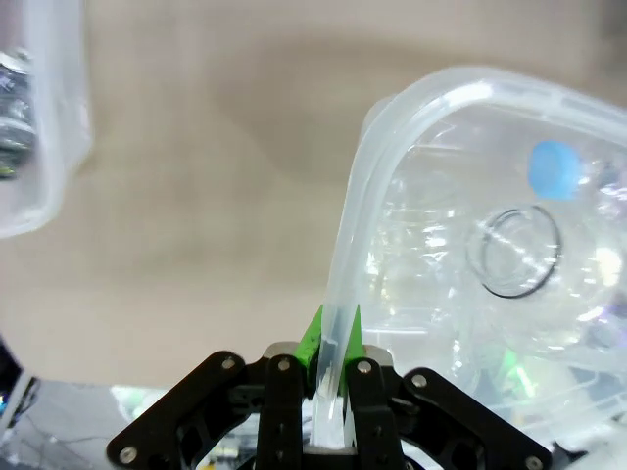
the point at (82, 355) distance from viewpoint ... 0.36 m
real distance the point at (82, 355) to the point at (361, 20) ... 0.47 m
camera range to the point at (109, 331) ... 0.35 m
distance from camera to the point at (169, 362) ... 0.38 m
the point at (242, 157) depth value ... 0.28 m
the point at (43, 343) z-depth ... 0.35 m
